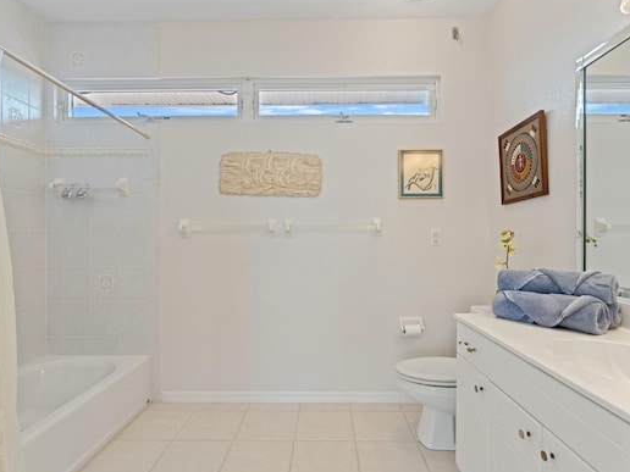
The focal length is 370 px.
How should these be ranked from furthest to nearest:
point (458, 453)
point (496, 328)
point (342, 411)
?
point (342, 411) → point (458, 453) → point (496, 328)

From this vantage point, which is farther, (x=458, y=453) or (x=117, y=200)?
(x=117, y=200)

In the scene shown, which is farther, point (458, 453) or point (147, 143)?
point (147, 143)

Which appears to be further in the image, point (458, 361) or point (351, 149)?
point (351, 149)

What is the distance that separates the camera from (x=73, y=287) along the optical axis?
246 centimetres

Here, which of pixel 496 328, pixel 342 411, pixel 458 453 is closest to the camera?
pixel 496 328

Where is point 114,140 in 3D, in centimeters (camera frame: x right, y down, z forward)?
(-133, -63, 246)

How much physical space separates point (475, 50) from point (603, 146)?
4.42ft

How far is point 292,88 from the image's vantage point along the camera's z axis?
2.51 meters

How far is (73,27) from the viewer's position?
97.8 inches

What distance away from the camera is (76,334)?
2.45 meters

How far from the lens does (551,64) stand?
1.74 m

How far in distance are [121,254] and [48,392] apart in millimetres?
933

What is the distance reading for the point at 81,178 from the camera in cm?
245

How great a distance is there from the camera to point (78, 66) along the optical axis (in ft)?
8.17

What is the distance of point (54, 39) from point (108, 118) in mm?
640

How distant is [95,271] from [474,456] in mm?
2417

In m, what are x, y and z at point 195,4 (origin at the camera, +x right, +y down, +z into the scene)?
(-0.73, -1.42, 2.28)

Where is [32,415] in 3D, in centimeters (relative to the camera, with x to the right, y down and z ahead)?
(-165, 105, 213)

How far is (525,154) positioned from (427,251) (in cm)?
82

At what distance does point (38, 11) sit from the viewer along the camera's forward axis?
7.80 ft

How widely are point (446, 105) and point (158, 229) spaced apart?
2093 millimetres

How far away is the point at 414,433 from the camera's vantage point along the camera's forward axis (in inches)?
79.7
